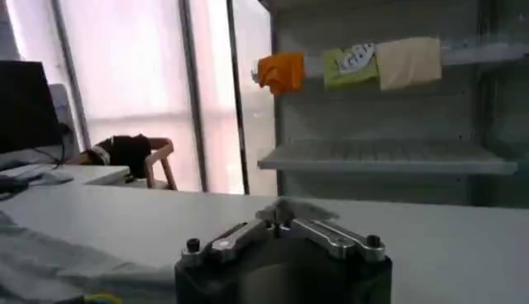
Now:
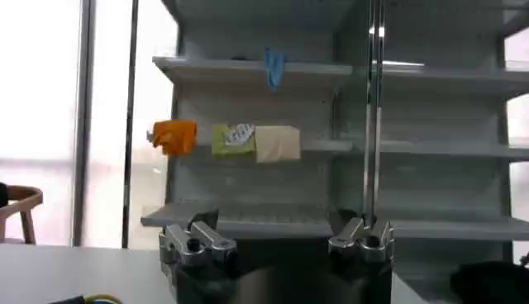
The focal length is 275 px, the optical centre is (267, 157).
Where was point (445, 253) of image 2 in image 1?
out of view
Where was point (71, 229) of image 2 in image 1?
[198, 172]
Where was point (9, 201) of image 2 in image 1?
[151, 151]
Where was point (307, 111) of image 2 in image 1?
[441, 16]
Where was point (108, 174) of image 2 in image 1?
[220, 121]
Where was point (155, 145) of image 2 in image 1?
[262, 85]
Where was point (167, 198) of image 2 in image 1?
[277, 141]
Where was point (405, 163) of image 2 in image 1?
out of view
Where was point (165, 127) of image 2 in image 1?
[270, 63]
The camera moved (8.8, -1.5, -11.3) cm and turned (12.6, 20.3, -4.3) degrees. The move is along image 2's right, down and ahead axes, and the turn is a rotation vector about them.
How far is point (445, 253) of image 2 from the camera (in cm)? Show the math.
Same point in image 1: out of view, so can't triangulate
Depth ~ 146.2 cm
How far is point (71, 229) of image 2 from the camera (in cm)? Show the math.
Same point in image 1: (198, 172)
Lens distortion: small
Corrected for the turn = (198, 172) rotated by (-12.6, -20.3, 4.3) degrees = (69, 233)
Disparity in y = 233 - 229 = 4 px, too small to triangulate
Depth ~ 180.1 cm
